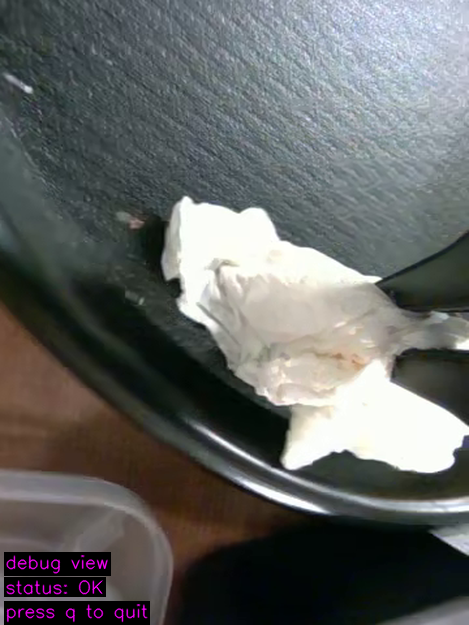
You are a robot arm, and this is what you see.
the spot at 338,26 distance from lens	10.0 centimetres.
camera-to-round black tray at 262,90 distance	9.6 centimetres.
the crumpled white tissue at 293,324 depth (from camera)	8.8 centimetres.
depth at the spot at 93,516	10.1 centimetres.
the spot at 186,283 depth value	9.1 centimetres.
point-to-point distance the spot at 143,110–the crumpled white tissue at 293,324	5.3 centimetres.
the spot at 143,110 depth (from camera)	8.6 centimetres.
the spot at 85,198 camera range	8.6 centimetres.
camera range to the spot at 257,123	9.7 centimetres.
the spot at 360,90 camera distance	10.5 centimetres.
